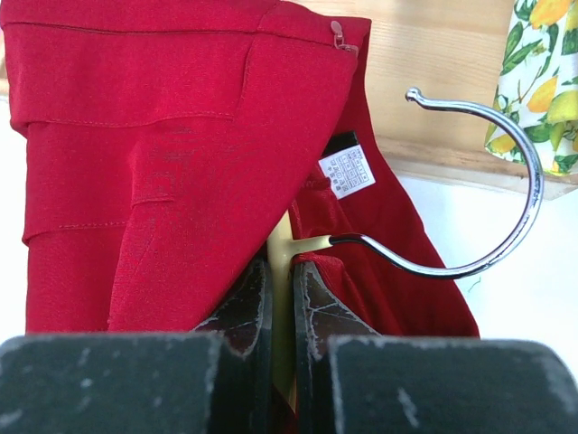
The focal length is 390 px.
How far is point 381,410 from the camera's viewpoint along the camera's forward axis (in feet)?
0.100

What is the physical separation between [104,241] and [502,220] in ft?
1.069

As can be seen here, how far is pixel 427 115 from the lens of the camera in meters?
0.372

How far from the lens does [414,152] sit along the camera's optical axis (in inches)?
12.63

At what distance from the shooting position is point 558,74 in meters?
0.190

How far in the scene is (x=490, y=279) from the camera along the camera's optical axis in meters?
0.340

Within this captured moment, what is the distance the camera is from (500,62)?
1.220 feet

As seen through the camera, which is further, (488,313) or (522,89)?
(488,313)

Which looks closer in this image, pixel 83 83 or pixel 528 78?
pixel 83 83

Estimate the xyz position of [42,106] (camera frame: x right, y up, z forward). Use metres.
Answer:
(-0.113, 0.051, 0.179)

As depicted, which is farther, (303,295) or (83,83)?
(83,83)

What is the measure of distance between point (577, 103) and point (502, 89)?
0.050 meters

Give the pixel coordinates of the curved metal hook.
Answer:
[534,185]

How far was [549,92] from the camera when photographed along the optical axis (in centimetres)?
19.2

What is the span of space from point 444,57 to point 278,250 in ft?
1.100

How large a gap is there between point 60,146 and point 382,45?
325mm

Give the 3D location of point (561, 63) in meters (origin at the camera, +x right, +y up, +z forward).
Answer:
(0.134, 0.075, 0.191)

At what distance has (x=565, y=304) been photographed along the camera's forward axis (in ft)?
1.073
